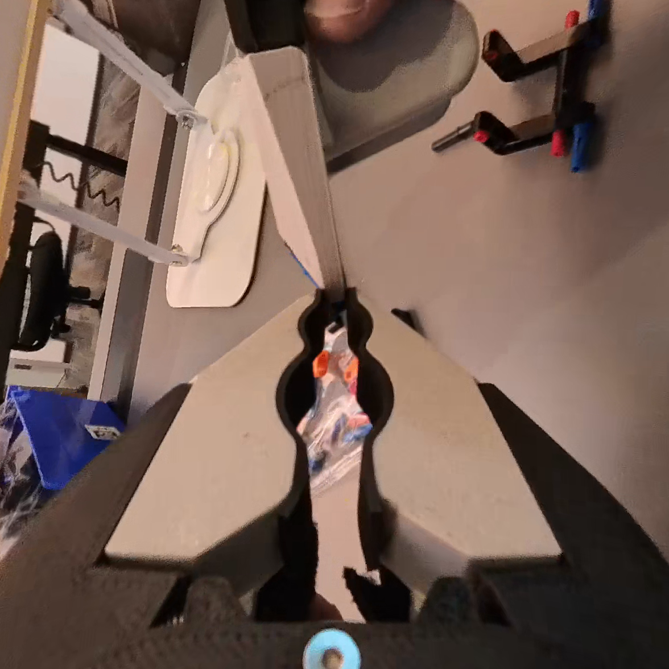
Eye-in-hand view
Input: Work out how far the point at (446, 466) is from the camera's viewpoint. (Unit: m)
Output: 0.076m
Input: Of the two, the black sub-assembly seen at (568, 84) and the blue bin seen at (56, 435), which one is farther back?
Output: The blue bin
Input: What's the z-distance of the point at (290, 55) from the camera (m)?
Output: 0.101m
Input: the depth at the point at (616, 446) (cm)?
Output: 15.0cm
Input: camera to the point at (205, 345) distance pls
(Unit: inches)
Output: 15.3in
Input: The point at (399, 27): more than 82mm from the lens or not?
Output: Yes
